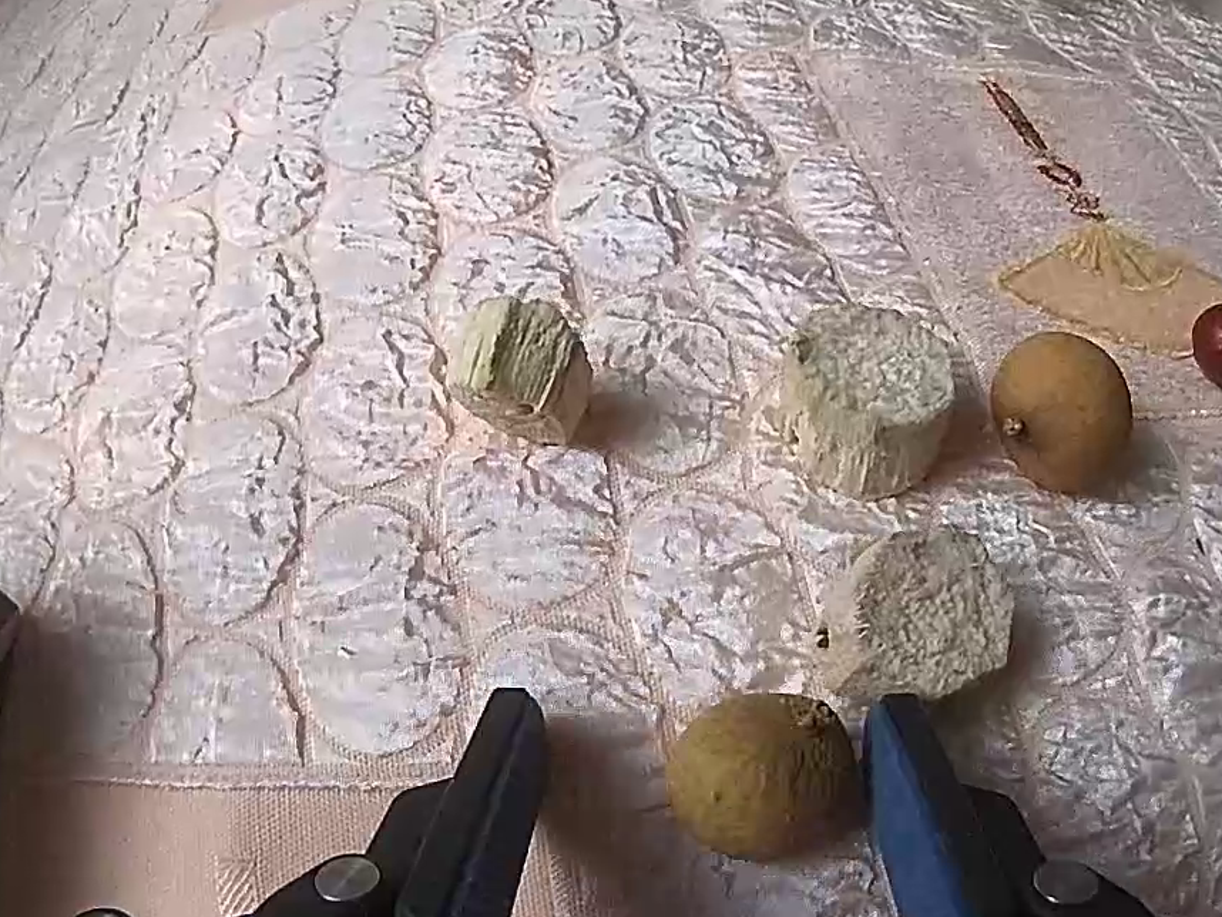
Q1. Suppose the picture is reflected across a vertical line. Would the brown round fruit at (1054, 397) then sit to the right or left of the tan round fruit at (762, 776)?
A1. left

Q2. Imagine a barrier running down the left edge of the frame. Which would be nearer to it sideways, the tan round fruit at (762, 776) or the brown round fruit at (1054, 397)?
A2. the tan round fruit

